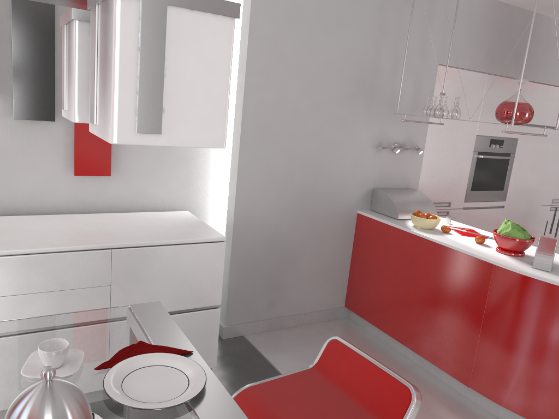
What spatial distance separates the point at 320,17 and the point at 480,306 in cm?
205

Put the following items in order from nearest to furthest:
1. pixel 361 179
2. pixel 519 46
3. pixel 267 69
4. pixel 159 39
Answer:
pixel 159 39
pixel 267 69
pixel 361 179
pixel 519 46

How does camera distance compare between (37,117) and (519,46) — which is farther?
(519,46)

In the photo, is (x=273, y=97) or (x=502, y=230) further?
(x=273, y=97)

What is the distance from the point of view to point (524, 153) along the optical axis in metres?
4.58

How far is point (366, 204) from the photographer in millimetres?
3727

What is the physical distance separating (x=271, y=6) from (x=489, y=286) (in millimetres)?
2093

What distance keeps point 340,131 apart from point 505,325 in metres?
1.64

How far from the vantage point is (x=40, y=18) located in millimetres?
2495

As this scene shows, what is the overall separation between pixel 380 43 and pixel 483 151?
153 cm

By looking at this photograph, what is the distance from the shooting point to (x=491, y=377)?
2.74 m

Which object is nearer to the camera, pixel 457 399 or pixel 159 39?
pixel 159 39

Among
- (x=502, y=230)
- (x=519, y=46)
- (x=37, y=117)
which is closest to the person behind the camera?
(x=37, y=117)

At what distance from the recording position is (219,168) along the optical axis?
327 cm

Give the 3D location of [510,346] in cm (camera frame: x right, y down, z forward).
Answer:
(126, 75, 264)

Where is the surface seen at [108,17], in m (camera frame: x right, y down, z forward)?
(-0.13, -0.15, 0.37)

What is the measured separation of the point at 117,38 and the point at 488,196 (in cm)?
458

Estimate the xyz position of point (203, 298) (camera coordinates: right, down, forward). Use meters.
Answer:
(-0.41, 0.49, 2.65)

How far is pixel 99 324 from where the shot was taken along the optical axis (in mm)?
1287

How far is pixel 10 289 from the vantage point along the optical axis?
2.15 meters

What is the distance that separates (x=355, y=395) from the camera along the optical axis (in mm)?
1517

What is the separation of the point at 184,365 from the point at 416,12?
3.25 meters

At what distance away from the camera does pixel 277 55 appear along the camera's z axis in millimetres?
3055
